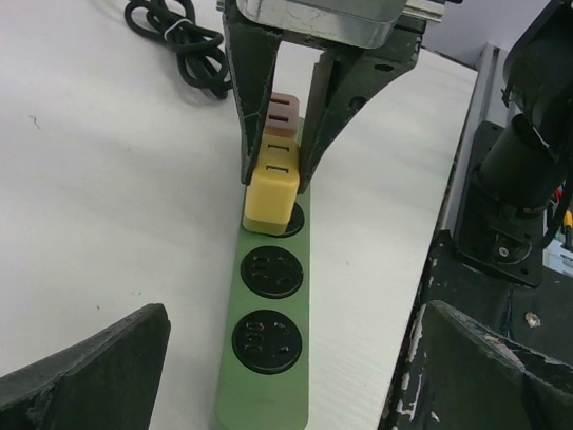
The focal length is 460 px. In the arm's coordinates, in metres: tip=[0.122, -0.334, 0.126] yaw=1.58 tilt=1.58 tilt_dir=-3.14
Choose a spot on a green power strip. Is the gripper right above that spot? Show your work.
Green power strip: at (262, 406)
Where the gripper would land: (261, 412)
Error right in the picture ≈ 0.000 m
Error up in the picture ≈ 0.003 m
Picture right, in the arm's axes = (cos(yaw), sin(yaw)) = (cos(1.58), sin(1.58)) = (-0.009, 1.000)
Picture up, in the arm's axes = (-sin(yaw), cos(yaw)) = (-1.000, -0.009)
Move = error right × picture right + error up × picture up = 0.000 × (-0.009, 1.000) + 0.003 × (-1.000, -0.009) = (-0.003, 0.000) m
Goal = tip + move = (0.122, -0.334) + (-0.003, 0.000) = (0.119, -0.334) m
Length of the move = √((-0.003)² + 0.000²) = 0.003 m
Lined up (within 0.02 m)? 0.003 < 0.02, so yes
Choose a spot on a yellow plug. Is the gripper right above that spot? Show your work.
Yellow plug: at (270, 192)
Where the gripper would land: (261, 412)
Error right in the picture ≈ -0.005 m
Error up in the picture ≈ 0.107 m
Picture right, in the arm's axes = (cos(yaw), sin(yaw)) = (cos(1.58), sin(1.58)) = (-0.009, 1.000)
Picture up, in the arm's axes = (-sin(yaw), cos(yaw)) = (-1.000, -0.009)
Move = error right × picture right + error up × picture up = -0.005 × (-0.009, 1.000) + 0.107 × (-1.000, -0.009) = (-0.107, -0.006) m
Goal = tip + move = (0.122, -0.334) + (-0.107, -0.006) = (0.015, -0.340) m
Length of the move = √((-0.107)² + (-0.006)²) = 0.107 m
Lined up (within 0.02 m)? 0.107 ≥ 0.02, so no
